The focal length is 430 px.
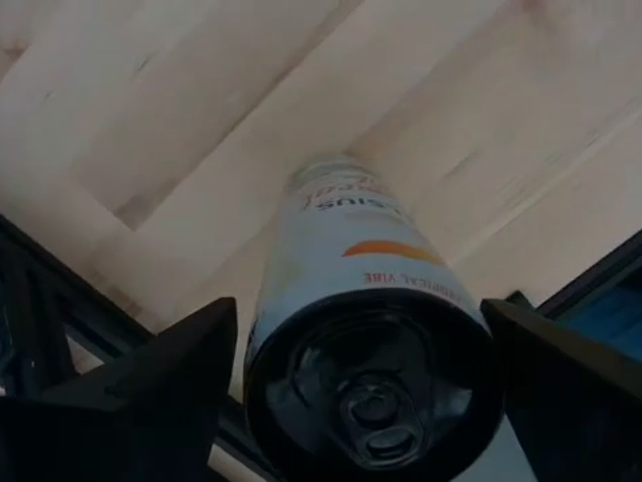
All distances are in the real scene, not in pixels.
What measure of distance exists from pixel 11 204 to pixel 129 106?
0.08 metres

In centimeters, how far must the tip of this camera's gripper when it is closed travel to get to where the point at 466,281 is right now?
16.5

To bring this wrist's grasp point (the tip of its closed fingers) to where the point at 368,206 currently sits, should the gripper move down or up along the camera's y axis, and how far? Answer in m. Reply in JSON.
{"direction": "up", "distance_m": 0.030}

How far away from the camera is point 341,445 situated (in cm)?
9.4

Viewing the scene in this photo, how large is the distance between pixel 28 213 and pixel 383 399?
22.5cm

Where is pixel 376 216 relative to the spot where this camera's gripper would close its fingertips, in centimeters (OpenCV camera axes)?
(0.4, -2.7, 1.1)

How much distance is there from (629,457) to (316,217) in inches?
3.50

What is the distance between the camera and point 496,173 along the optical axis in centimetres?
23.4

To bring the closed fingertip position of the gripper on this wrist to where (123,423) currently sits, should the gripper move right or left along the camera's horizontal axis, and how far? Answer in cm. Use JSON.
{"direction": "left", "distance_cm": 3.7}

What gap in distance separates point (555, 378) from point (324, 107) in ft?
0.57

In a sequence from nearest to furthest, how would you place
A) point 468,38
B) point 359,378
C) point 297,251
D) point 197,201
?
point 359,378, point 297,251, point 468,38, point 197,201

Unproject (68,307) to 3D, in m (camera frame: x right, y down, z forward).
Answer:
(-0.134, 0.035, 0.230)

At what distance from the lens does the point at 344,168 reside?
7.61 inches

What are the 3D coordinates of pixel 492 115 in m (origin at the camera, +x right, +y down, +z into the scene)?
(0.089, -0.065, 0.223)

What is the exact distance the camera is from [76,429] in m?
0.05

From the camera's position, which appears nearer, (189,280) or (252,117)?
(252,117)

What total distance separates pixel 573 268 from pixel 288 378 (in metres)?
0.23

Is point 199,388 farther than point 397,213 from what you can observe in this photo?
No

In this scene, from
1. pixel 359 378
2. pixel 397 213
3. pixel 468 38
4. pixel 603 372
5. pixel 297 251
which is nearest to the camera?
pixel 603 372

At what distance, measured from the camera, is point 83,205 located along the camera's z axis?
0.23m

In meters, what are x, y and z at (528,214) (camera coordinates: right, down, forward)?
(0.118, -0.015, 0.243)

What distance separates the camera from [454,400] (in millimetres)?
93

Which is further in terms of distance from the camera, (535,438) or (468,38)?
(468,38)

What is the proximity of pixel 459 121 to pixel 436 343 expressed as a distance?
0.17 metres

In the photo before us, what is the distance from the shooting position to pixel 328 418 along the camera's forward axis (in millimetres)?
93

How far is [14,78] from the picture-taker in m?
0.21

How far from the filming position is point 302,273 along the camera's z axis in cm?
9.7
